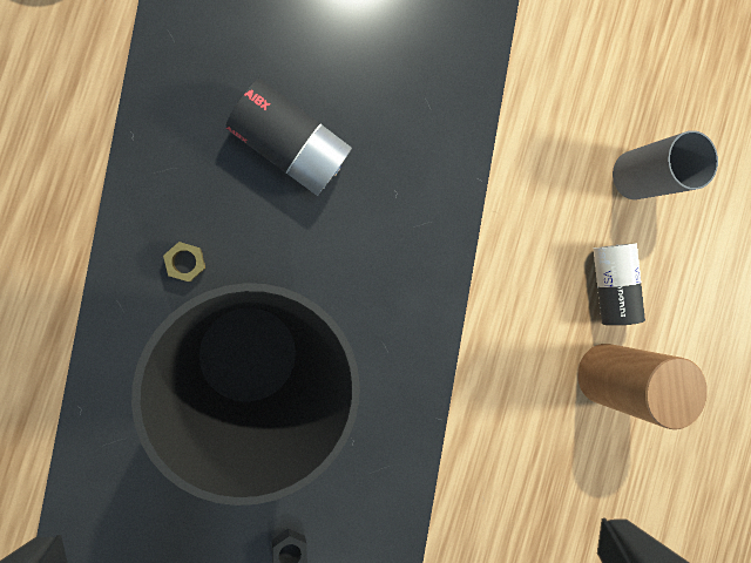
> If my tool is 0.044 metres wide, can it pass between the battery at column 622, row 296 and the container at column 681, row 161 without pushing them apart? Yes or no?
no
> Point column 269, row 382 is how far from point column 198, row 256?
0.081 metres
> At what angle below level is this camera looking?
77 degrees
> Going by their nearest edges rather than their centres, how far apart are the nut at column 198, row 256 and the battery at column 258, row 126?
0.061 metres
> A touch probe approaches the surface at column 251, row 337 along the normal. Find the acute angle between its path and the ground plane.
90 degrees
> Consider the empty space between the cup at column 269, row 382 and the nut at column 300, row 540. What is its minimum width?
0.074 metres
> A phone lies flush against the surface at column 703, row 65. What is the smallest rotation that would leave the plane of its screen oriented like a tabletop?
0 degrees
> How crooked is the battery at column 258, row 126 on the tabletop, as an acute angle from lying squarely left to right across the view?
35 degrees
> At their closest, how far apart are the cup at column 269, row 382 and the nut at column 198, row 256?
0.021 metres
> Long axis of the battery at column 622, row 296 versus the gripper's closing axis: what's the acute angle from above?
84 degrees
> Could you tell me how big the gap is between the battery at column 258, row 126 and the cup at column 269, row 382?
0.065 metres
